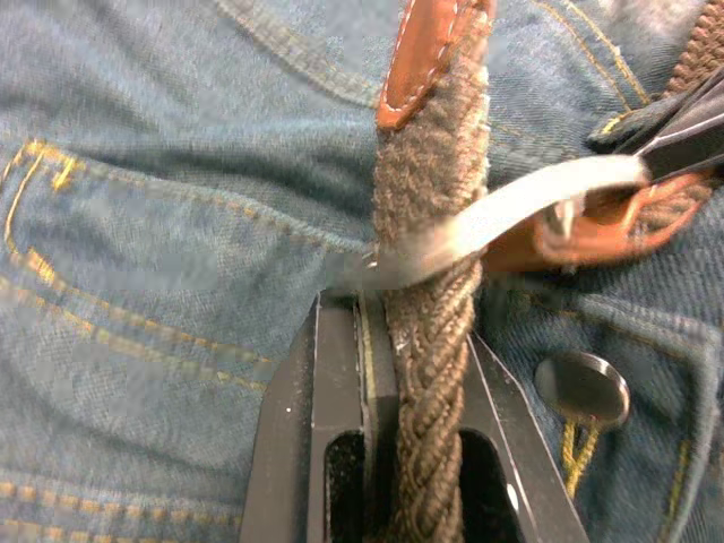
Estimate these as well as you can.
Checking pixel [579, 108] against the silver buckle at [509, 209], the farther from the camera turns out to be pixel [579, 108].
Seen from the camera, the braided strap at [437, 205] lies at a depth of 2.4 inches.
Looking at pixel [285, 208] and pixel [710, 241], the camera sits closer to pixel [710, 241].
Pixel [160, 80] has a depth from the camera of 5.1 inches.
The camera is separated from pixel [212, 157] by 4.6 inches.
